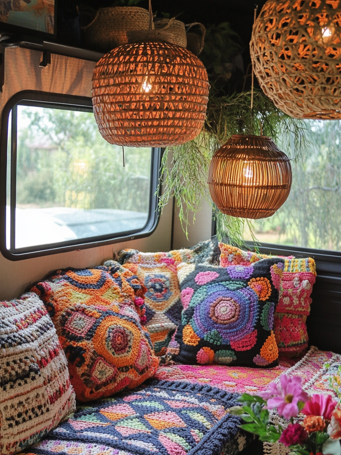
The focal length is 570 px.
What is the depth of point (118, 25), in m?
2.521
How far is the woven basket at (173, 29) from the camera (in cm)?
262.9
